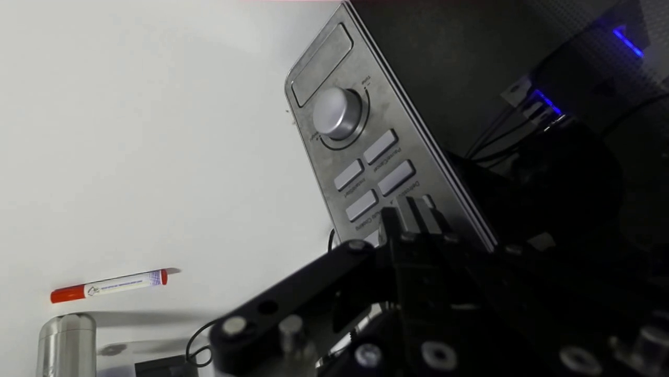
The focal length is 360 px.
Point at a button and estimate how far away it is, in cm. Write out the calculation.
Pixel: (396, 177)
Opposite edges: (381, 190), (412, 165)
Apparent span = sqrt((412 - 381)^2 + (190 - 165)^2) = 40 px
True span: about 2.2 cm
Depth = focal length * true span / apparent span = 360 * 2.2 / 40 = 19.8 cm
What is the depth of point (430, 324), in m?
0.081
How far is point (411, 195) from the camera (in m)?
0.181
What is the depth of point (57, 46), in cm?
22.3
